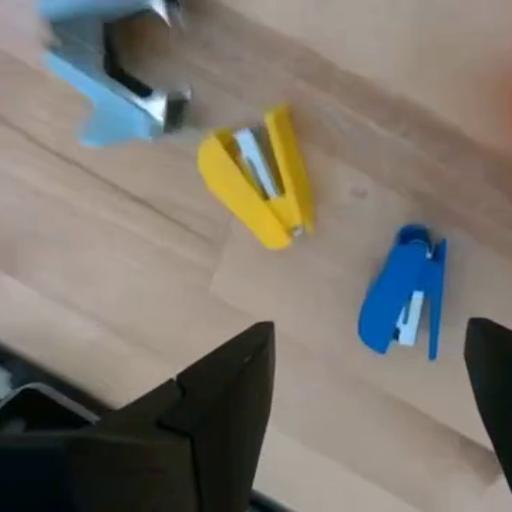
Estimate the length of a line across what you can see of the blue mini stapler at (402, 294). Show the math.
True size ≈ 3.7 cm
Opposite edges: (398, 341), (409, 225)
Size in pixels = √((409 - 398)² + (341 - 225)²) = 117 px
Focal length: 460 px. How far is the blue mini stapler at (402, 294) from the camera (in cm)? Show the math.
Depth = focal length × true size / size in pixels = 460 × 3.7 / 117 = 14.5 cm
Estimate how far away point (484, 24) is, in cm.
11.8
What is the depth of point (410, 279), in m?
0.14
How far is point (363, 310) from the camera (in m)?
0.14
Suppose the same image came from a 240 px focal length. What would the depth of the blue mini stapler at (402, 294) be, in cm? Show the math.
Depth = focal length × true size / size in pixels = 240 × 3.7 / 117 = 7.6 cm
